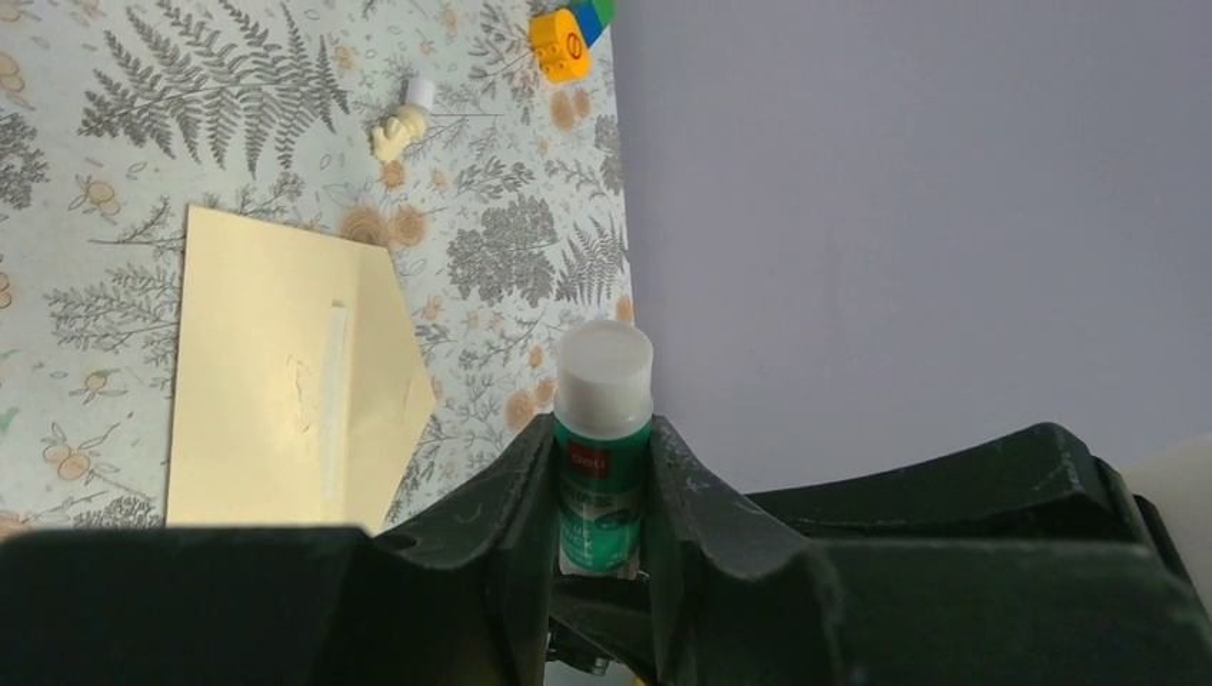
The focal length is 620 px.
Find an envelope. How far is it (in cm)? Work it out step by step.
Location: (286, 386)
Endpoints: (176, 365), (430, 384)
Size in pixels = sqrt((430 - 176)^2 + (384 - 365)^2) = 255 px
True size ≈ 15.4 cm
Depth = focal length * true size / size in pixels = 620 * 15.4 / 255 = 37.4 cm
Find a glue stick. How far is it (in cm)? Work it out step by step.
Location: (603, 415)
Endpoints: (556, 449), (648, 449)
Size in pixels = 648 - 556 = 92 px
True size ≈ 1.8 cm
Depth = focal length * true size / size in pixels = 620 * 1.8 / 92 = 12.1 cm
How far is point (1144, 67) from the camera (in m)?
0.50
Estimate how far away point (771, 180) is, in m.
0.68
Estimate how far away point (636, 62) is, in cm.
72.4
